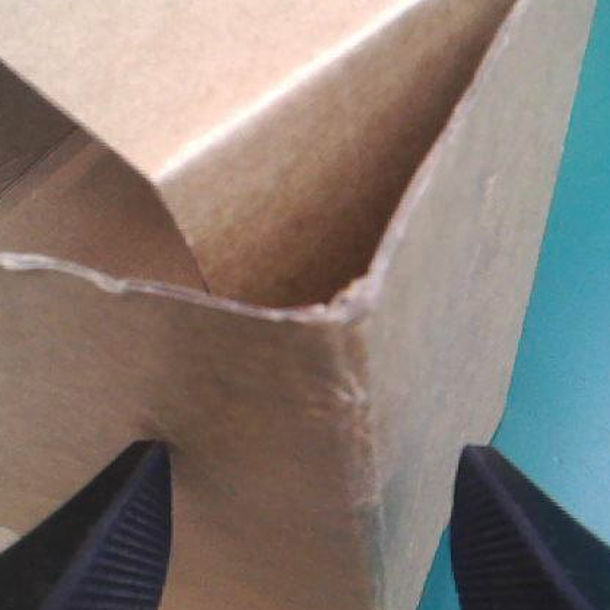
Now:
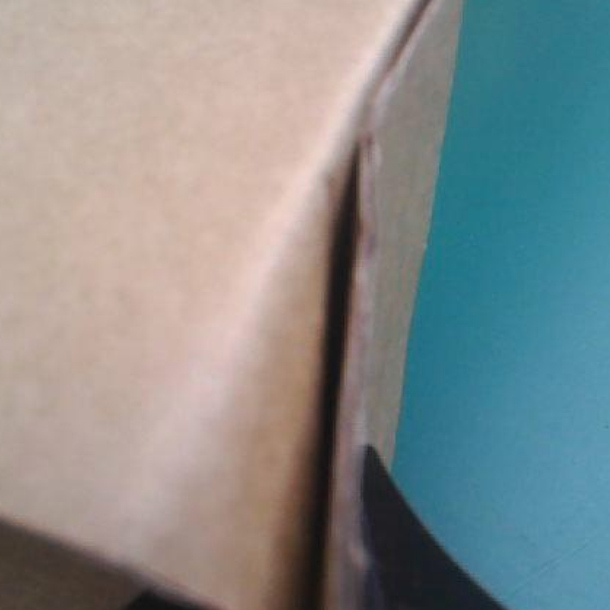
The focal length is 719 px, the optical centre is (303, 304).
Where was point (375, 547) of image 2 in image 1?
on the gripper
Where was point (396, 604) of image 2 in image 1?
on the gripper
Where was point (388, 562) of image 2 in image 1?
on the gripper
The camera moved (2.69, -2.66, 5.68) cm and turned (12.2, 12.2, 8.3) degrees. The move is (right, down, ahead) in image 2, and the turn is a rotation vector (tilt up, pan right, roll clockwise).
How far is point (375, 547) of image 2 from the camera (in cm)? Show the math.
Match in image 1: it moves with the camera, so can't triangulate
Depth ≈ 8.6 cm
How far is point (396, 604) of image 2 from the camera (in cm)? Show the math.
Match in image 1: it moves with the camera, so can't triangulate
Depth ≈ 7.4 cm
